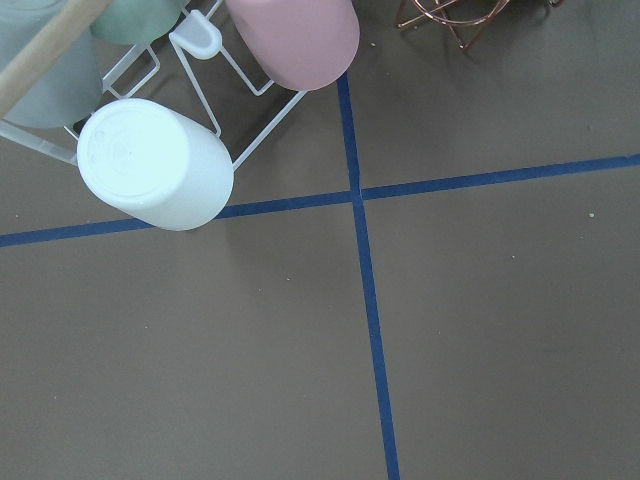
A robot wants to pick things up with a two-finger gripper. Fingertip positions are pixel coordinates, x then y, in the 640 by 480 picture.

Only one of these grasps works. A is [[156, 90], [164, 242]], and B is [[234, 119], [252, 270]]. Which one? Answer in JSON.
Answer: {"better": "A", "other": "misses"}

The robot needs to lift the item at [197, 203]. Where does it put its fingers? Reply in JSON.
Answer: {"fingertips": [[129, 230], [191, 104]]}

